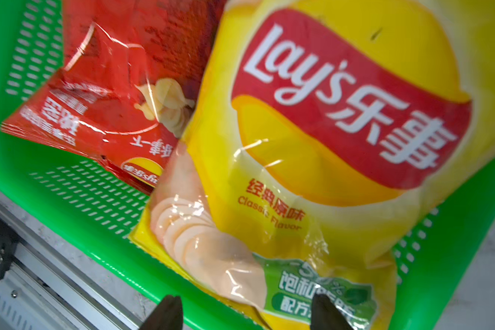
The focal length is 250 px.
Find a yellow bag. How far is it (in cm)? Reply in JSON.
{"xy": [376, 75], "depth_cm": 8.6}
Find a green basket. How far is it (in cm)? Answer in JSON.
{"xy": [79, 200], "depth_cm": 21.6}
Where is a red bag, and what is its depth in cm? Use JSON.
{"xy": [111, 111], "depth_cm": 20.7}
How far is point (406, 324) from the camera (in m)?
0.137
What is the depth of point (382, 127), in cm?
8.6
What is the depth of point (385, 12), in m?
0.086
